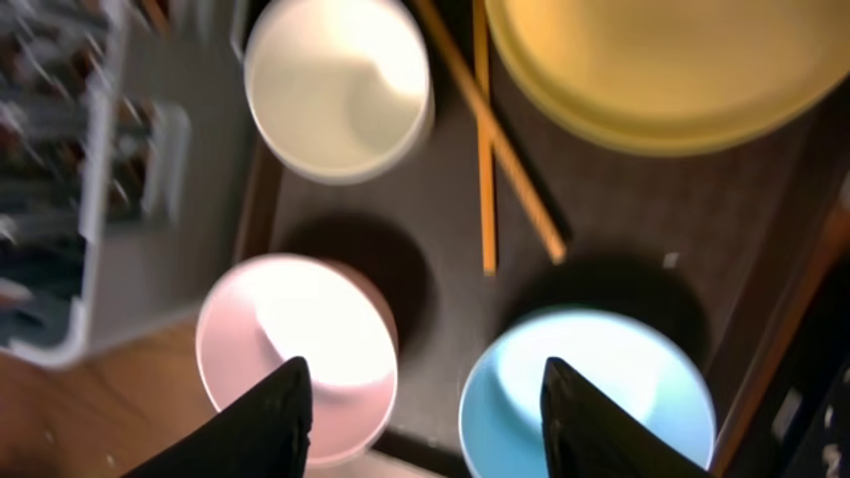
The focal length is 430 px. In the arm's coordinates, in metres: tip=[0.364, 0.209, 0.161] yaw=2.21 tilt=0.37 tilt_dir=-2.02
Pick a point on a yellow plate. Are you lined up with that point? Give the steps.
Yellow plate: at (668, 77)
Going straight down, the gripper lands at: (472, 268)
Gap right in the image ≈ 0.100 m
Gap up in the image ≈ 0.105 m
Image right, in the arm's axes = (cos(yaw), sin(yaw)) = (cos(2.21), sin(2.21)) = (-0.597, 0.803)
Image up, in the arm's axes = (-sin(yaw), cos(yaw)) = (-0.803, -0.597)
Move = gap right × image right + gap up × image up = 0.100 × (-0.597, 0.803) + 0.105 × (-0.803, -0.597) = (-0.144, 0.018) m
Goal = tip + move = (0.364, 0.209) + (-0.144, 0.018) = (0.220, 0.227) m
Length of the move = √((-0.144)² + 0.018²) = 0.145 m
Lined up (within 0.02 m)? 0.145 ≥ 0.02, so no
